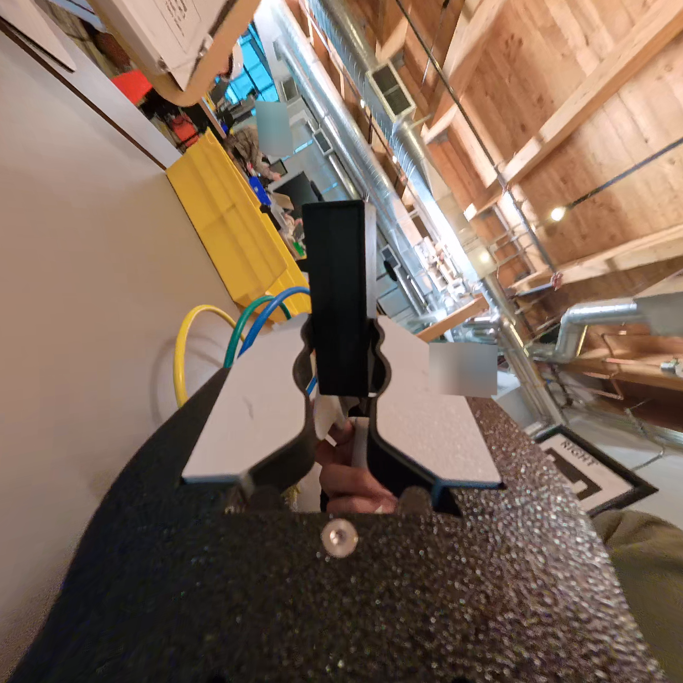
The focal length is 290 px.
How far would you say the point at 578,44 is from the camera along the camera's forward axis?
7.193 feet

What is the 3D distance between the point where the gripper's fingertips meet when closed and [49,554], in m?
0.141

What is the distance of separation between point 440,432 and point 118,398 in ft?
0.582

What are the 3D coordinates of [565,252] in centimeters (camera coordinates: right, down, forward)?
(262.5, -104.7, 335.3)

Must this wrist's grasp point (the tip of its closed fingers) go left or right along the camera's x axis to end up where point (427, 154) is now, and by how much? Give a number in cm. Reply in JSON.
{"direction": "right", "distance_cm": 108.8}

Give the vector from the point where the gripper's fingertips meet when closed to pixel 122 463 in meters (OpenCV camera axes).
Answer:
(-0.110, 0.072, 0.001)

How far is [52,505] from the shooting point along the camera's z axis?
0.111 meters

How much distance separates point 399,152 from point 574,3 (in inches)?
76.04

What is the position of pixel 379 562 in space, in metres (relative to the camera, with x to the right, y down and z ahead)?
(0.006, 0.035, 0.046)

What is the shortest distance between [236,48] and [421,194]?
2.771 metres

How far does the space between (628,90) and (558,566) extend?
3427 millimetres

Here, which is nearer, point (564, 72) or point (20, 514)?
point (20, 514)

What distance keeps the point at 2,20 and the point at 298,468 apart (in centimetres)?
50.3

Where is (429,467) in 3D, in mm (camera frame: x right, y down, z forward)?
(20, 28, 64)

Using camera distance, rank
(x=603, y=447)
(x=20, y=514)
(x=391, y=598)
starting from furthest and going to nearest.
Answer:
(x=603, y=447) > (x=20, y=514) > (x=391, y=598)

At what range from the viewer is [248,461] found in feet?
0.213

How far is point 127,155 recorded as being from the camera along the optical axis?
1.221 feet

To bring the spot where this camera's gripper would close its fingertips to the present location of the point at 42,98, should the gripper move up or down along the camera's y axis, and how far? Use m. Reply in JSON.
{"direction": "up", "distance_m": 0.211}

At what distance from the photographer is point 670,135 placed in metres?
2.003

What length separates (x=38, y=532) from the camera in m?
0.103

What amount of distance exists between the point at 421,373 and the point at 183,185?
0.544 metres

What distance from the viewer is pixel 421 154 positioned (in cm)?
359.7

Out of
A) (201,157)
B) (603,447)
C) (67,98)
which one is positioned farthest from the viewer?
(603,447)

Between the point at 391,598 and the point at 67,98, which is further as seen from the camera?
the point at 67,98

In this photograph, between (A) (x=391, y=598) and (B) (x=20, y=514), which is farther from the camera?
(B) (x=20, y=514)

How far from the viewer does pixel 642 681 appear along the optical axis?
0.038 m

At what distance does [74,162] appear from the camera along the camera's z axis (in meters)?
0.253
